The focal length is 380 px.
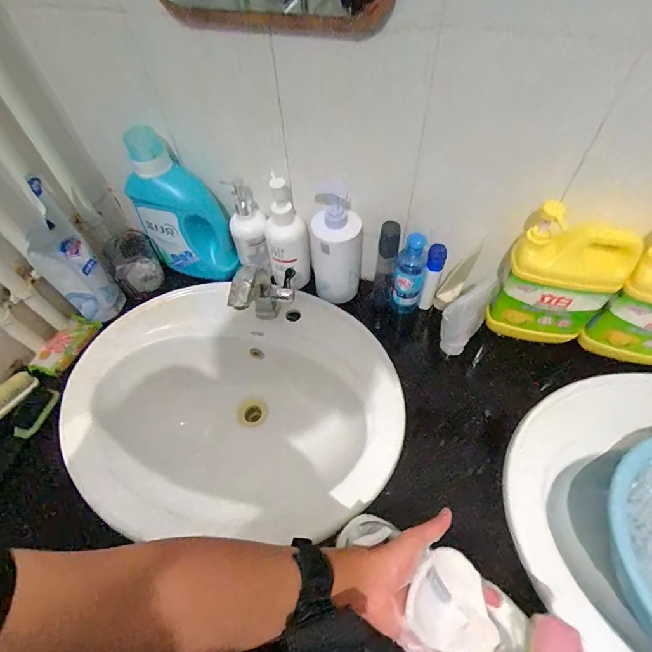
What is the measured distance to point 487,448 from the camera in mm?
743

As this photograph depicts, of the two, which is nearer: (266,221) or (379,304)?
(266,221)

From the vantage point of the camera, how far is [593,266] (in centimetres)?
51.8

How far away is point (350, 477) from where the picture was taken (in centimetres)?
54.2

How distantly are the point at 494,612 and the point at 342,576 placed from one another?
190 mm

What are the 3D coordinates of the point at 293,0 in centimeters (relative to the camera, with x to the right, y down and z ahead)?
(-11.2, -114.1, 133.8)

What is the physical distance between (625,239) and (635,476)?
31.0 centimetres

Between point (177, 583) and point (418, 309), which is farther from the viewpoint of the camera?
point (418, 309)

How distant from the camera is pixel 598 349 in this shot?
61.7 centimetres

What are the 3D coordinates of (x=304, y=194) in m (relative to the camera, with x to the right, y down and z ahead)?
(-0.035, -0.213, 0.618)

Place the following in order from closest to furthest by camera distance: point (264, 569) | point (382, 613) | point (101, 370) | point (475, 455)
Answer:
1. point (264, 569)
2. point (382, 613)
3. point (101, 370)
4. point (475, 455)

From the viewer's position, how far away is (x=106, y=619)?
0.825 ft

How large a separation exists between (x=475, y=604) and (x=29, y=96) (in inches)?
38.96

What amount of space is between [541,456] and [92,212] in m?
0.875

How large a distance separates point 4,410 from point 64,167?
1.416 ft

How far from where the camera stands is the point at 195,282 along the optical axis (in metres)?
0.755

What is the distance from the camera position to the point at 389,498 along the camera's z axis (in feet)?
2.553

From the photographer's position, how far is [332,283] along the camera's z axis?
0.678m

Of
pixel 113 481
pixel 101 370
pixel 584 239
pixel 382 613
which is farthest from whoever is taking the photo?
pixel 101 370

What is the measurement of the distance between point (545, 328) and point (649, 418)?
7.42 inches

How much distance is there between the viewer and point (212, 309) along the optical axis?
27.93 inches

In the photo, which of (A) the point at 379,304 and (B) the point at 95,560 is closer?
(B) the point at 95,560

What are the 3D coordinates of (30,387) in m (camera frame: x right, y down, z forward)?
(-0.489, 0.102, 0.632)
